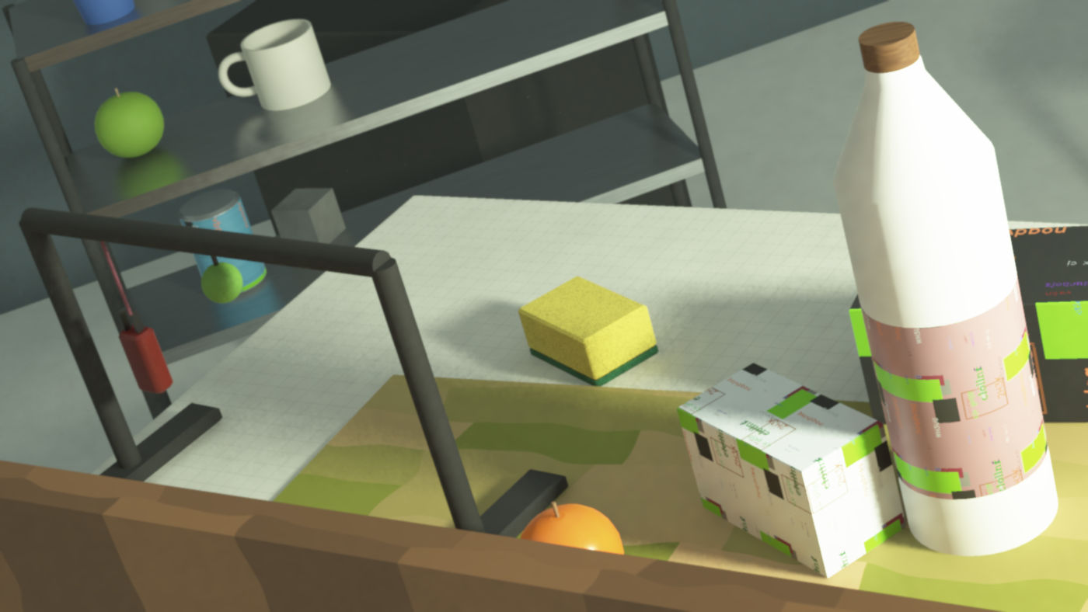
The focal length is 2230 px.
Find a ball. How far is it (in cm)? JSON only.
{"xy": [221, 283], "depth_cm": 141.6}
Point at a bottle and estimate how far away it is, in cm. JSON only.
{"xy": [942, 308], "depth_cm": 120.6}
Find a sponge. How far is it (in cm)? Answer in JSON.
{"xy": [588, 331], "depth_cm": 156.1}
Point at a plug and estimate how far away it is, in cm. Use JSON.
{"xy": [144, 354], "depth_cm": 152.4}
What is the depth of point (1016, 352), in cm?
123.7
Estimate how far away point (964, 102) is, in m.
3.943
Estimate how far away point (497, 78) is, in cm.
250.7
